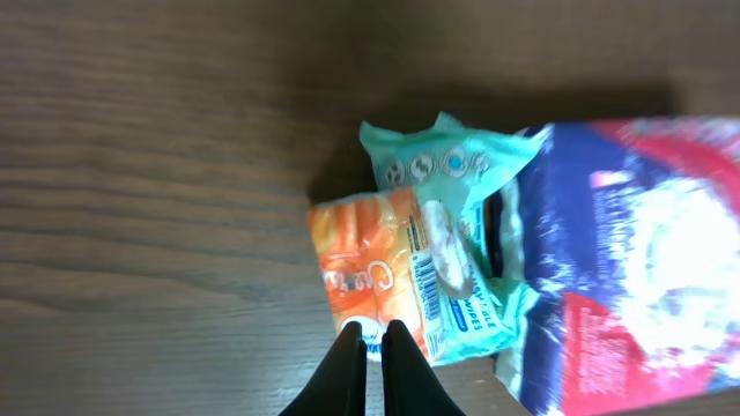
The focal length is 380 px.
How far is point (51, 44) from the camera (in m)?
0.17
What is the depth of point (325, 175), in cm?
19.6
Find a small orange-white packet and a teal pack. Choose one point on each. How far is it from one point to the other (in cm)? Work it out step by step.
Small orange-white packet: pixel (368, 235), depth ≈ 15.1 cm
Teal pack: pixel (458, 162), depth ≈ 15.8 cm
Difference in the image plane ≈ 4.8 cm
Depth difference = 15.8 - 15.1 = 0.7 cm
Distance = √(difference in the image plane² + depth difference²) = √(4.8² + 0.7²) = 4.9 cm
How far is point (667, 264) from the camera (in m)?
0.16
